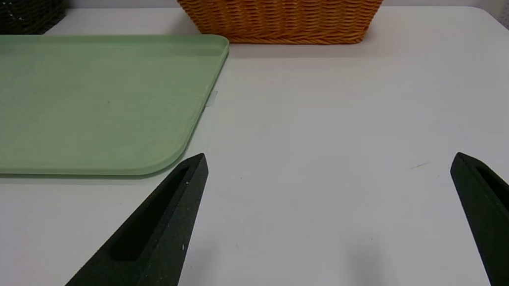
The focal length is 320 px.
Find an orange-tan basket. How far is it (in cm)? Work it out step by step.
Pixel: (255, 20)
Endpoints: (192, 20), (370, 20)
Span in pixels = 370 - 192 = 178 px
Physical span ~ 23.0 cm
Distance = focal length * physical span / span in pixels = 320 * 23.0 / 178 = 41.3 cm
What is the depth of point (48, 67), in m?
0.393
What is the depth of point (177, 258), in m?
0.097
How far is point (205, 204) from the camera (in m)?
0.229
